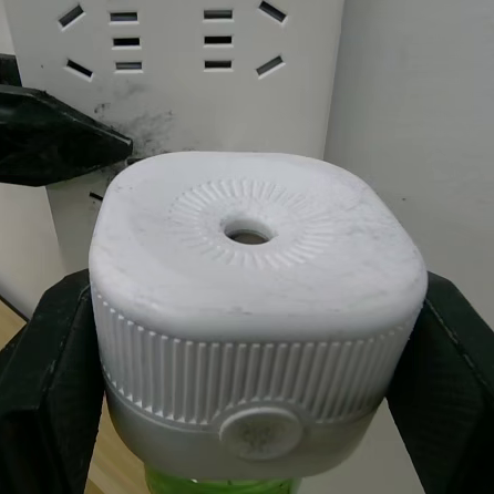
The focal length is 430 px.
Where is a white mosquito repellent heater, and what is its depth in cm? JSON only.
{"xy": [256, 261], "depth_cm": 6.8}
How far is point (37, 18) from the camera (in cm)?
10.8
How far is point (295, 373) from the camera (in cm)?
6.4
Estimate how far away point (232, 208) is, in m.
0.084
